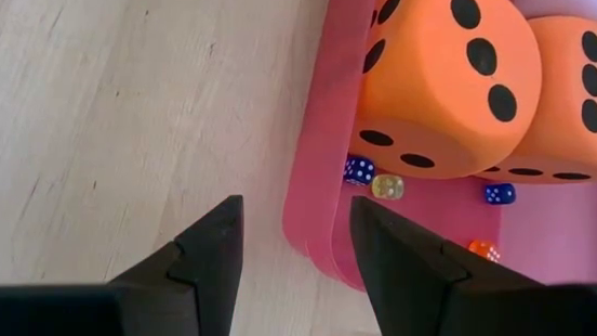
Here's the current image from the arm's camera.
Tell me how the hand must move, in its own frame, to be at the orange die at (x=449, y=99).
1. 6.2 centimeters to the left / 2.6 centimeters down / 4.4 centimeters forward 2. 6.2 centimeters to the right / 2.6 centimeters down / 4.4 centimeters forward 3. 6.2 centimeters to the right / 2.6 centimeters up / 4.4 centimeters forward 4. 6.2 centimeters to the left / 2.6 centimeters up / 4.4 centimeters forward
3. 6.2 centimeters to the right / 2.6 centimeters up / 4.4 centimeters forward
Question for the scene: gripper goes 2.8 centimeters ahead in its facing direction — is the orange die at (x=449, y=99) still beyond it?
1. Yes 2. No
1. Yes
